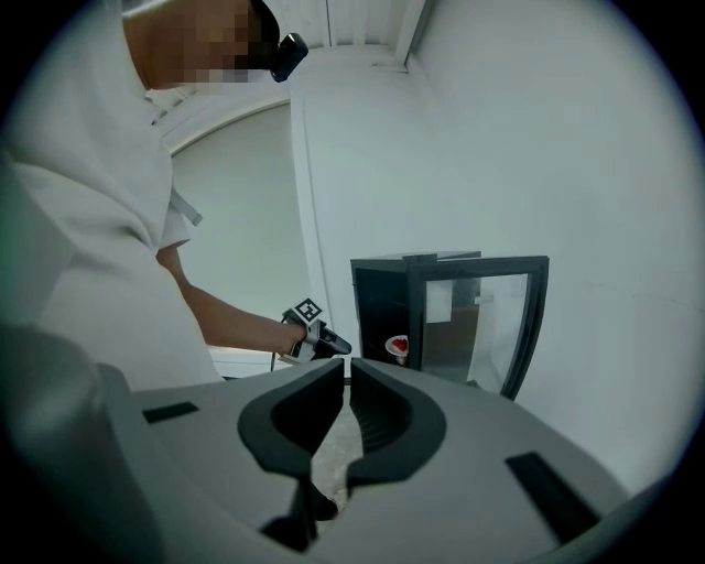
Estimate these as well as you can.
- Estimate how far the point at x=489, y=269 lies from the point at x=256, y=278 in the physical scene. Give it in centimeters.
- 139.8 cm
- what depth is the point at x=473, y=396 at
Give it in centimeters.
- 5.5 cm
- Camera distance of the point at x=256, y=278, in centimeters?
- 120.9 cm
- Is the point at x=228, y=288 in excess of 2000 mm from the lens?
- no
